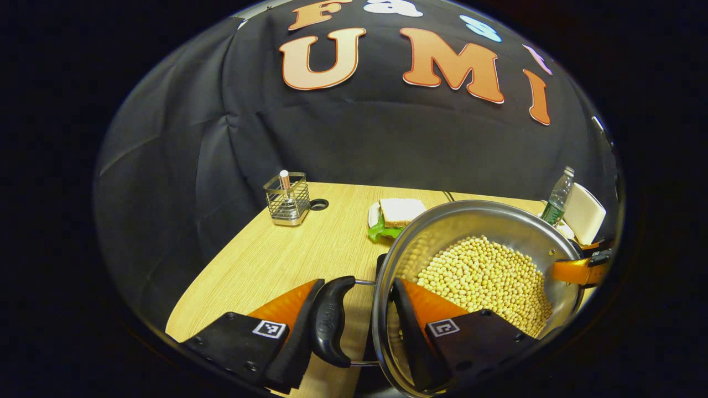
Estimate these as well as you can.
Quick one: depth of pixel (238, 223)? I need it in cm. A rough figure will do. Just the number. 61
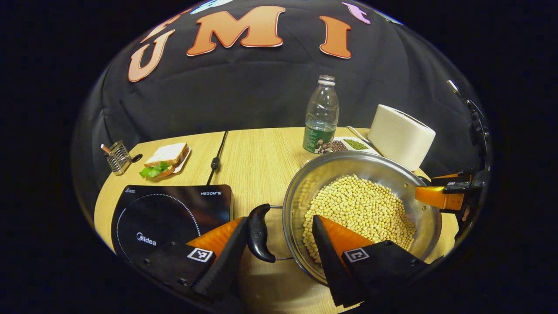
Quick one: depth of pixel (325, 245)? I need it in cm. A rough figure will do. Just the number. 8
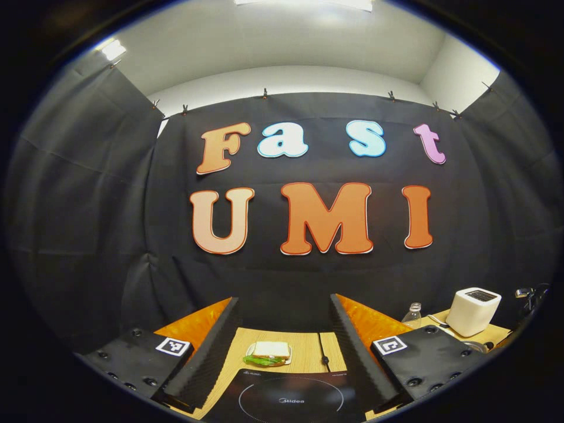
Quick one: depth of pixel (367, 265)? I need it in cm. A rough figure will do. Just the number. 65
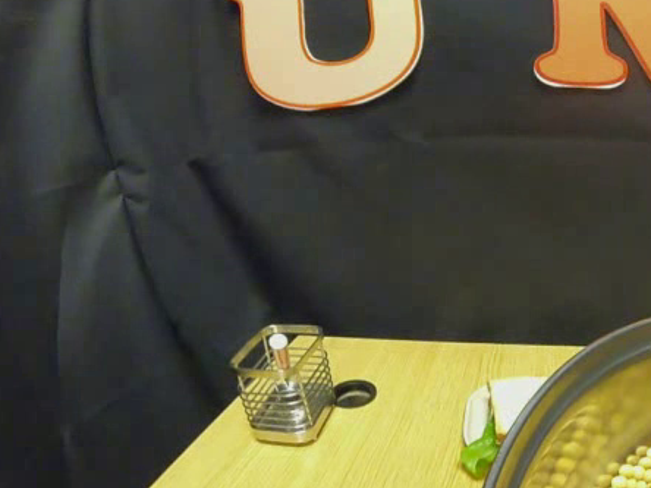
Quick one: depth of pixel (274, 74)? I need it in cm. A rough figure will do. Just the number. 67
